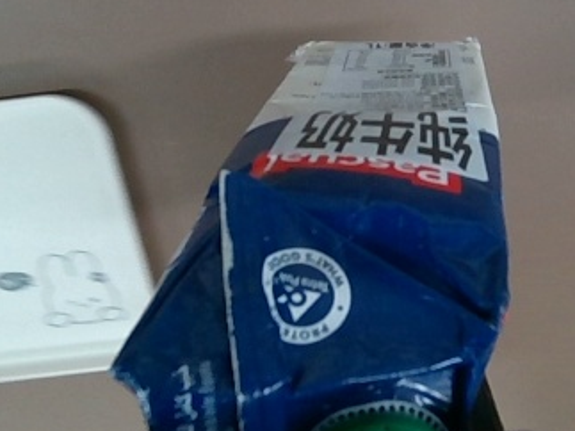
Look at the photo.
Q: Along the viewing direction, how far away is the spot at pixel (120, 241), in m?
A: About 0.516 metres from the camera.
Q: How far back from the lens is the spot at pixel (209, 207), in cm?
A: Around 14.1 centimetres.
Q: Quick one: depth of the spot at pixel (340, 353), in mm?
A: Roughly 120 millimetres from the viewpoint.
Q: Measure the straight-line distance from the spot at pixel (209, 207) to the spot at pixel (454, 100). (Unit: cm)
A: 9.9 centimetres
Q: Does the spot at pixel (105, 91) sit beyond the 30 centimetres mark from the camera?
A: yes
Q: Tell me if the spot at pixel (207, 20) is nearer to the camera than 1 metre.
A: yes
